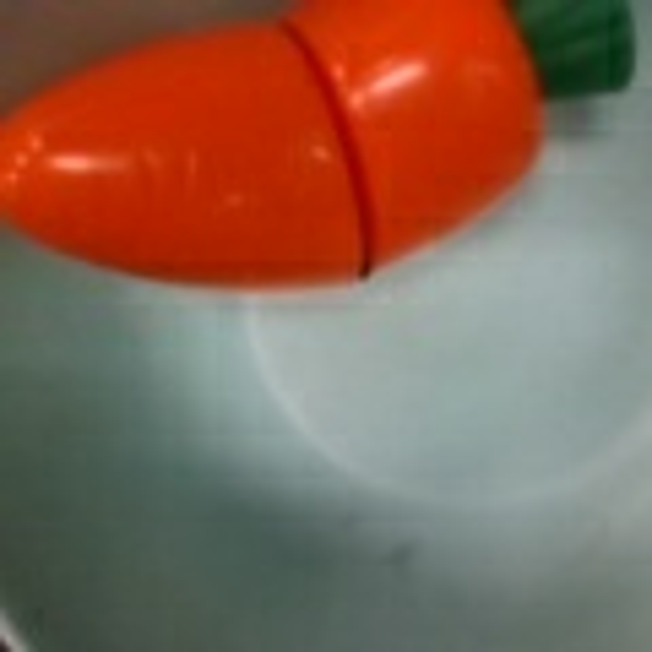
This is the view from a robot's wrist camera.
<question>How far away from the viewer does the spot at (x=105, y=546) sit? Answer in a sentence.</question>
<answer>The spot at (x=105, y=546) has a depth from the camera of 12.0 cm.</answer>
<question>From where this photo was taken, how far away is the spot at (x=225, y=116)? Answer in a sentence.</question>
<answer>Relative to the camera, the spot at (x=225, y=116) sits at a depth of 9.3 cm.</answer>
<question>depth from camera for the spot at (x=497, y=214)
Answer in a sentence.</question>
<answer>The depth of the spot at (x=497, y=214) is 13.1 cm.</answer>
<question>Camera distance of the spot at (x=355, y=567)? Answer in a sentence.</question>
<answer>The spot at (x=355, y=567) is at a depth of 13.8 cm.</answer>
